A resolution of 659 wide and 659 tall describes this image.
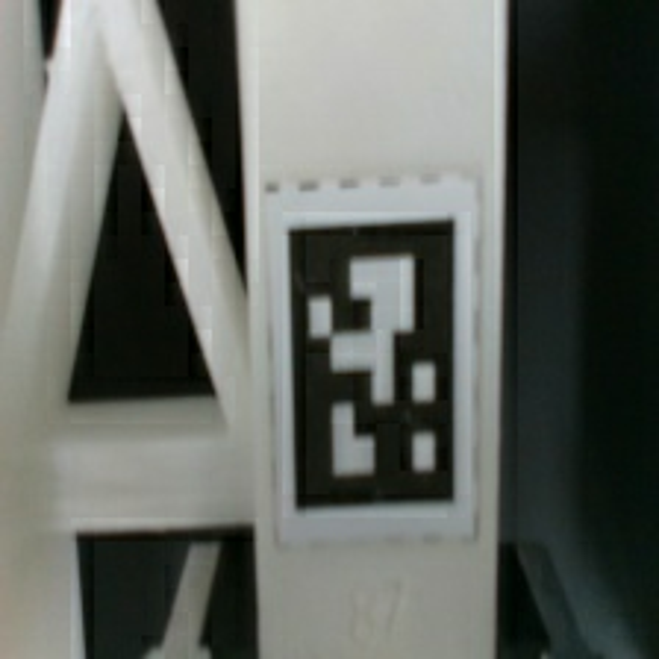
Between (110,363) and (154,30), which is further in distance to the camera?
(110,363)

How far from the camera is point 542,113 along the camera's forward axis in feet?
0.263

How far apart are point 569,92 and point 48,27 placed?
3.48 inches

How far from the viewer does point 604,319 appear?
0.084m

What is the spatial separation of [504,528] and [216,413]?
0.055 metres

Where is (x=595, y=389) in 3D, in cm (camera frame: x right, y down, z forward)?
(4.8, 0.7, 8.5)

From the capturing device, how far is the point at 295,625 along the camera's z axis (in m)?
0.059

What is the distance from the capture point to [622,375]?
0.085m

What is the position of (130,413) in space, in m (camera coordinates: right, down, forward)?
(-0.032, 0.008, 0.072)

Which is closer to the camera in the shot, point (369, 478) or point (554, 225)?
point (369, 478)

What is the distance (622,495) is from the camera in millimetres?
87

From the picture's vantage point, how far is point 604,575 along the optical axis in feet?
0.291

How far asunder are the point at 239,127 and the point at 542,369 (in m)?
0.059

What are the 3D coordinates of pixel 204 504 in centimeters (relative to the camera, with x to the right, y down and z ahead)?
(-1.8, 1.4, 6.6)

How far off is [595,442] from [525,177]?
0.031 meters

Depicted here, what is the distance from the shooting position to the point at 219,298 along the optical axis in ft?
0.206

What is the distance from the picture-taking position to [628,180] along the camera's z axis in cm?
8.1

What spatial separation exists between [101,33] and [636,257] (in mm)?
88

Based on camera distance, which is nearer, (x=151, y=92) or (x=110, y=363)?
(x=151, y=92)

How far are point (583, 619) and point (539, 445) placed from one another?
2.2 cm

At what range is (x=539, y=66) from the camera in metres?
0.079
